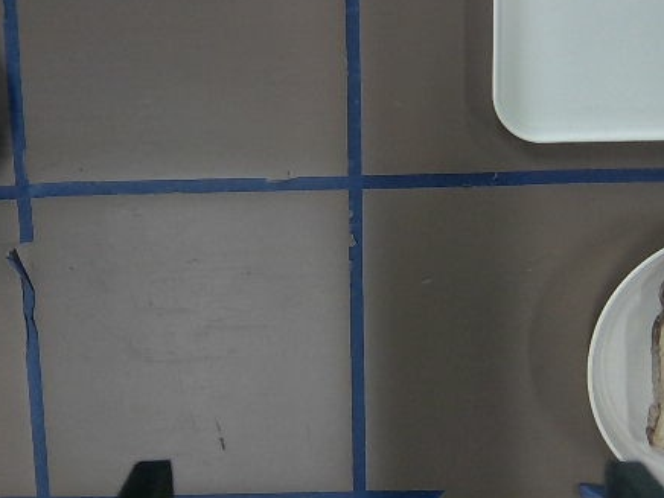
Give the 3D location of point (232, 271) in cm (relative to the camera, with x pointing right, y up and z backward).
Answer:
(-7.3, -1.7, -51.6)

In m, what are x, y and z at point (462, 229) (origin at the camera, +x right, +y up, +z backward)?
(0.094, 0.014, -0.511)

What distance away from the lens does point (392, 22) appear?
19.32 inches

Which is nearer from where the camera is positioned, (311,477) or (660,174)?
(660,174)

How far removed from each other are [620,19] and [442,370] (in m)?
0.280

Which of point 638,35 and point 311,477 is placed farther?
point 311,477

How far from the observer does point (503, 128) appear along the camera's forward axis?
501 mm

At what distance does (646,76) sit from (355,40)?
20.6 cm

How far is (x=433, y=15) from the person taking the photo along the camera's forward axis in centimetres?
49.0

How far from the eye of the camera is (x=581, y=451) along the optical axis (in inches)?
21.01

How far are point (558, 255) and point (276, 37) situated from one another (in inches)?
10.05

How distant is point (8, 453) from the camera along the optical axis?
1.757ft

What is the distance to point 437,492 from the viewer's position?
0.538 metres

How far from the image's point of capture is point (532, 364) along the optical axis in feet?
1.722

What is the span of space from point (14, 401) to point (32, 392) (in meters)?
0.016

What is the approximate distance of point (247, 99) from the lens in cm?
49.9

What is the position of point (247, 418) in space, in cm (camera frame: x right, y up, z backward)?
(-6.3, -12.6, -53.1)

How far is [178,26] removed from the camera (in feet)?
1.615

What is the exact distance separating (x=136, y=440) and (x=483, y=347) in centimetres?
26.8

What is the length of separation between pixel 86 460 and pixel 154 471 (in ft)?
1.439

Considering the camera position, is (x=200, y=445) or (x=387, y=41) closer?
(x=387, y=41)
